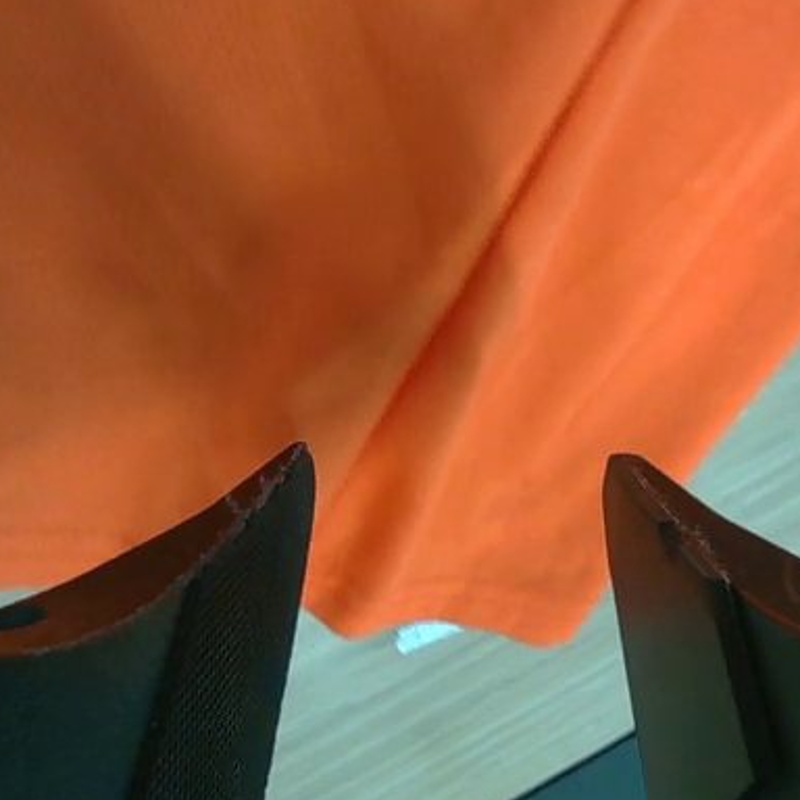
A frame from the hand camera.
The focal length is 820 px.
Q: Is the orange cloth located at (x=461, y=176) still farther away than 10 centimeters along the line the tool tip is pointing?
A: no
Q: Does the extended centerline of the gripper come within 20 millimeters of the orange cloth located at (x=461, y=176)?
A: no
